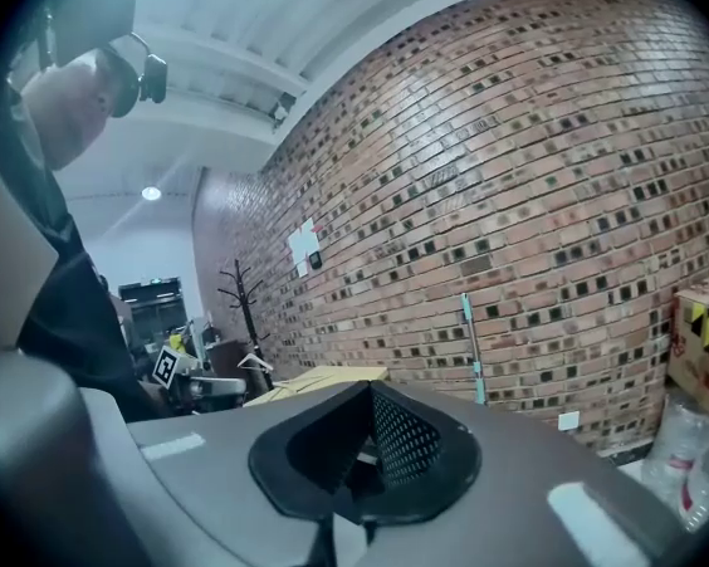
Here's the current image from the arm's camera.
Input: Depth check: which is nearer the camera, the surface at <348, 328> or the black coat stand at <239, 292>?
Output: The surface at <348, 328>.
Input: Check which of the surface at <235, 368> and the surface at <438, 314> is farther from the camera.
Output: The surface at <235, 368>.
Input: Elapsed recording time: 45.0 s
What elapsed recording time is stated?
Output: 45.0 s
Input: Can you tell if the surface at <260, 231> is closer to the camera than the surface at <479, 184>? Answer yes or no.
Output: No.
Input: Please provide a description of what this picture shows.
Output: The picture shows a wide-angle indoor view with a dark gripper-like device in the foreground, a person at the left, a large wall and a coat stand behind, and a cardboard box at the right edge.
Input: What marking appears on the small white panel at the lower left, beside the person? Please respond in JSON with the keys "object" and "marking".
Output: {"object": "white panel", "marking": "black and white square marker pattern"}
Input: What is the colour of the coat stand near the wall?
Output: Black or very dark
